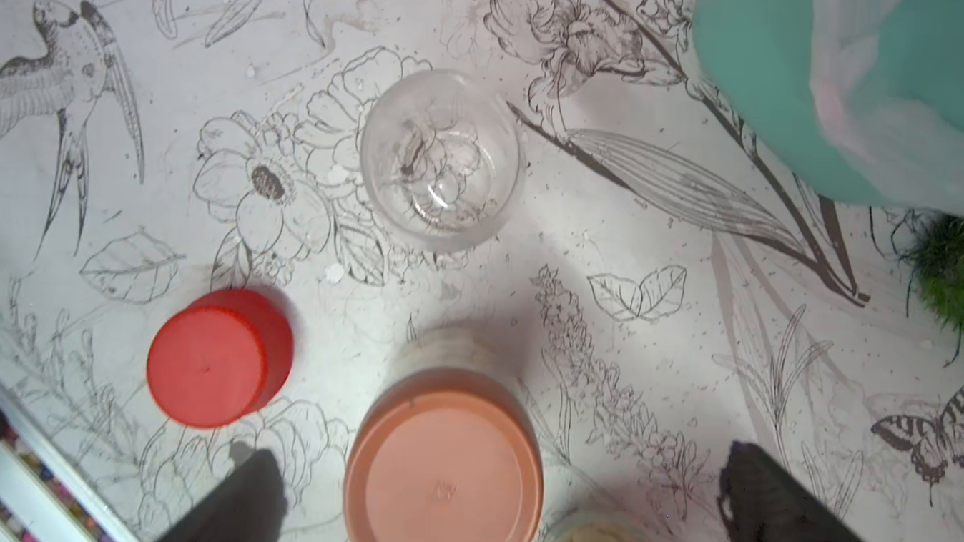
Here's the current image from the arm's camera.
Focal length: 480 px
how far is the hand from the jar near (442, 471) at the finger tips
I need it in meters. 0.116
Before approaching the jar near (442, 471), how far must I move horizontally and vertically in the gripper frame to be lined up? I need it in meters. left by 0.027, down by 0.091
